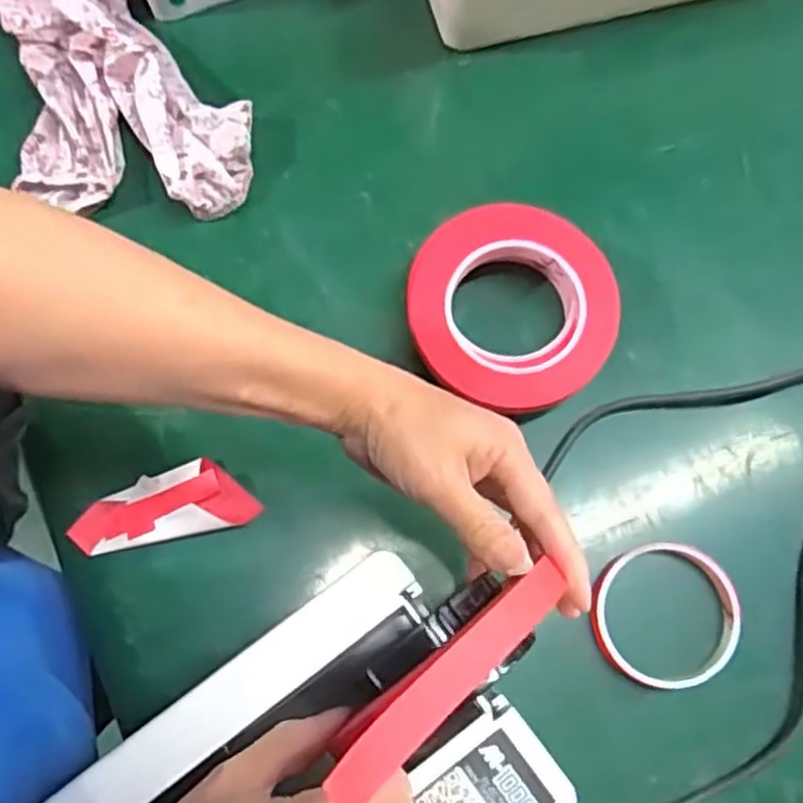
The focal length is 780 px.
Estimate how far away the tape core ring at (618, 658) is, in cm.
46.2
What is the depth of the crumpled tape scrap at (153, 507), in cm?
46.9
